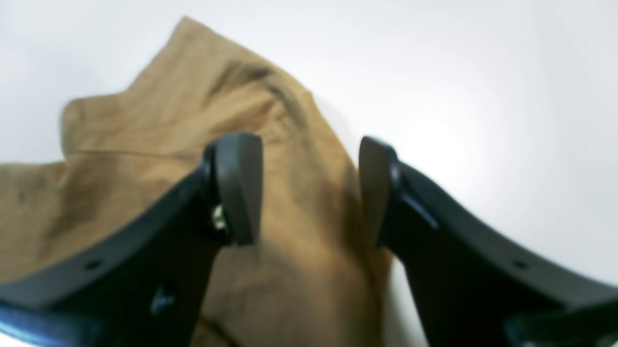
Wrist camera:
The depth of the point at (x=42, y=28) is 23.5 centimeters.
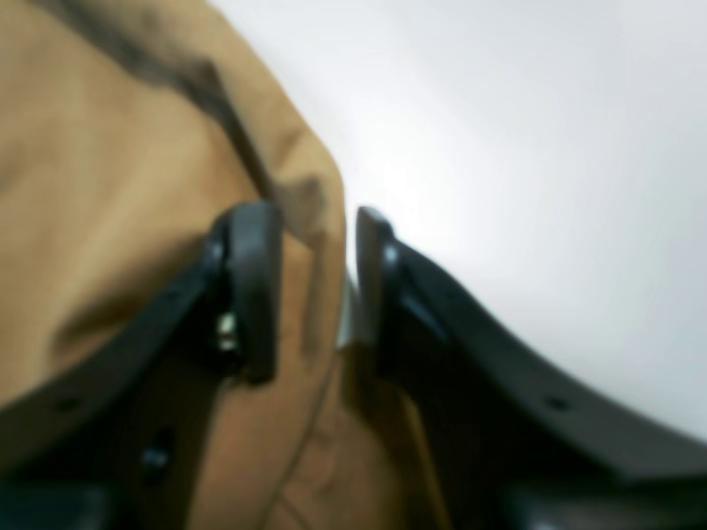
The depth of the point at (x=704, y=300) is 13.4 centimeters.
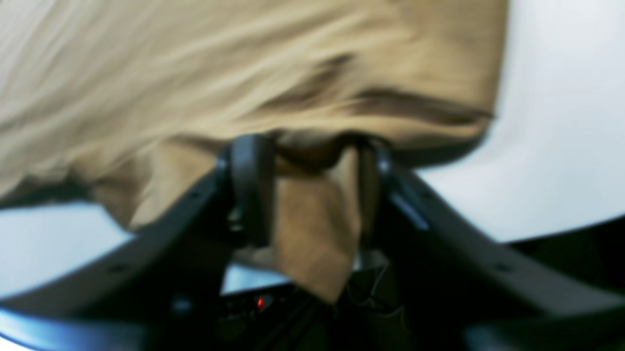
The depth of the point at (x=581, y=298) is 4.5 centimeters.
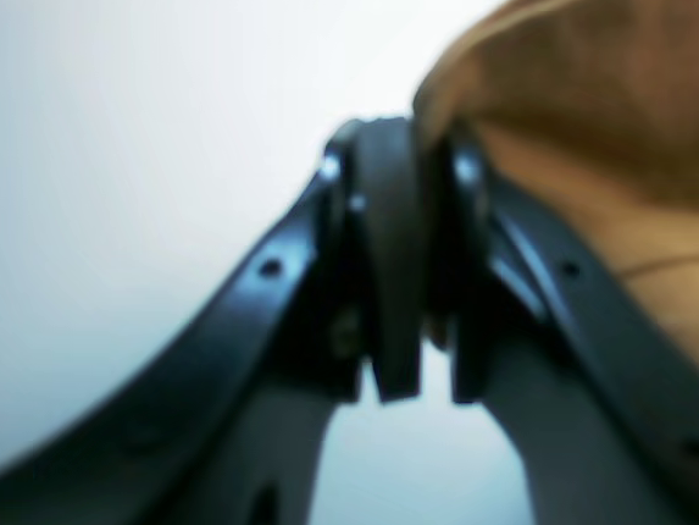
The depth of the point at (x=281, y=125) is 32.0 centimeters.
